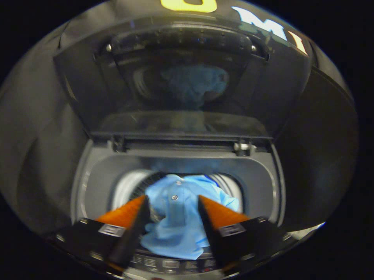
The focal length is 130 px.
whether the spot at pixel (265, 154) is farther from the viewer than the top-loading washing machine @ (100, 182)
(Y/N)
Y
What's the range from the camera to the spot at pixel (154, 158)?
202 millimetres
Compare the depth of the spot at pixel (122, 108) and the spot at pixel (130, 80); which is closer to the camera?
the spot at pixel (130, 80)
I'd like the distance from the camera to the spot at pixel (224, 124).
244 millimetres
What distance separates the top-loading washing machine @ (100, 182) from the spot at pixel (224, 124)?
267 millimetres
